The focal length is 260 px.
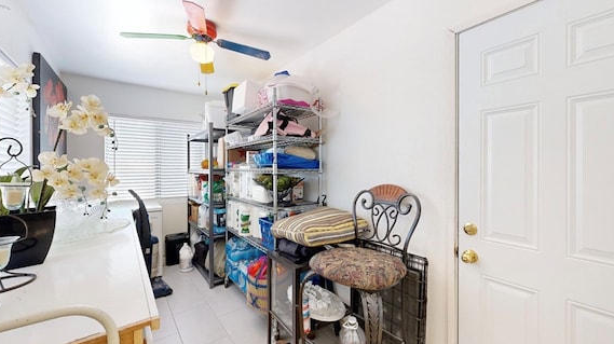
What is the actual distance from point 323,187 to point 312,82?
967 mm

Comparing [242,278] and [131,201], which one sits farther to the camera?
[131,201]

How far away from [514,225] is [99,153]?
13.8 ft

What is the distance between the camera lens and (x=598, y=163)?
3.03 ft

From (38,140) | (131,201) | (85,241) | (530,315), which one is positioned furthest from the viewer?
(131,201)

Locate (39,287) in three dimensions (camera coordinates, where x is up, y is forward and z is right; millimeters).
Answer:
(-395, 966, -911)

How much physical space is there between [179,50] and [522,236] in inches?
113

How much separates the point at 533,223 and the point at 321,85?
1.79 meters

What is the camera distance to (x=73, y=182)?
1.14 meters

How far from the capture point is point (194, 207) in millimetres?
3621

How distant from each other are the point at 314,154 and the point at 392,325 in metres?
1.38

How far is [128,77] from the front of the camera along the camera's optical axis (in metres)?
3.24

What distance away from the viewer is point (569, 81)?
38.4 inches

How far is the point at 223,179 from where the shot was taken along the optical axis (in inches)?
124

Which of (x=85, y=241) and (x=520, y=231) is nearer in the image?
(x=520, y=231)

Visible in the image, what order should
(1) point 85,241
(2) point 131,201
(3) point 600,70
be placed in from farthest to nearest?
(2) point 131,201 > (1) point 85,241 > (3) point 600,70

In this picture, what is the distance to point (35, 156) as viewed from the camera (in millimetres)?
2237

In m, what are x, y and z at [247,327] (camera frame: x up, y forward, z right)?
(-1.24, 2.15, -0.46)

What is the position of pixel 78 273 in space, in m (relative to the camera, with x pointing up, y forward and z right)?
(-0.39, 1.09, -0.89)

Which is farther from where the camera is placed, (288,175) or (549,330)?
(288,175)

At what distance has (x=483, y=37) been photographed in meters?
1.23

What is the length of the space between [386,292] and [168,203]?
10.9ft

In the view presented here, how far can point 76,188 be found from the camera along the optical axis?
112 cm
